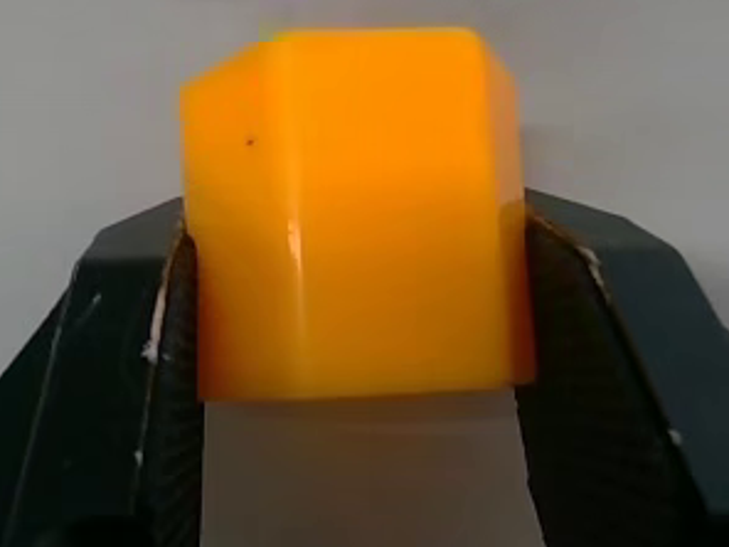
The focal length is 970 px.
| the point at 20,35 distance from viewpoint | 4.2in |
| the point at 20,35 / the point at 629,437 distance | 3.1in |
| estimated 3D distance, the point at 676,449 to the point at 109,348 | 1.5in |
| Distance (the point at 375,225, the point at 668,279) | 0.9in |
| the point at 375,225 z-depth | 3.1in |
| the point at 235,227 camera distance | 3.3in |
